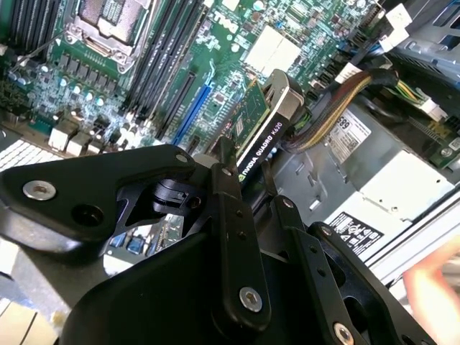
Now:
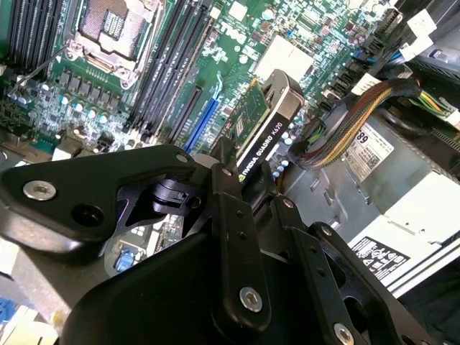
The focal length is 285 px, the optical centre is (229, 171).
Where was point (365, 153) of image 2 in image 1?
[346, 138]
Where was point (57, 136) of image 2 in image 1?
[55, 118]
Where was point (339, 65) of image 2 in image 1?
[325, 57]
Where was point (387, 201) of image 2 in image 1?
[362, 179]
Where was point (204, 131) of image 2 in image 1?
[196, 116]
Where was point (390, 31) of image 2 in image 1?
[373, 25]
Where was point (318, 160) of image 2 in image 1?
[302, 143]
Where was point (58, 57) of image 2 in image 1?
[58, 39]
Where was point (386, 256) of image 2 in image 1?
[362, 232]
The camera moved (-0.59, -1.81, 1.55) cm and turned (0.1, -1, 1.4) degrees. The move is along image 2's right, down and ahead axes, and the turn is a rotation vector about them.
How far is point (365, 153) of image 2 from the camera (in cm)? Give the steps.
In image 1: (346, 138)
Lens distortion: small
Without the rotation = (346, 138) rotated by (-0.1, 1, -1.4) degrees = (351, 135)
Shift in y = 135 - 153 = -18 px
Pixels from centre = 135 - 171 = -36 px
Depth = (focal length * move down - pixels from centre * move ahead) / shift = (285 * (-1.81) - (-36) * 1.55) / (-18) = (-515.85 - (-55.8)) / (-18) = -460.05 / (-18) = 25.6 cm
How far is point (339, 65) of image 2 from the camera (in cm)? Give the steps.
In image 1: (325, 57)
Lens distortion: small
Without the rotation = (325, 57) rotated by (-0.1, 1, -1.4) degrees = (328, 55)
Shift in x = 328 - 339 = -11 px
Pixels from centre = 328 - 229 = 99 px
Depth = (focal length * move right - pixels from centre * move ahead) / shift = (285 * (-0.59) - 99 * 1.55) / (-11) = (-168.15 - 153.45) / (-11) = -321.6 / (-11) = 29.2 cm
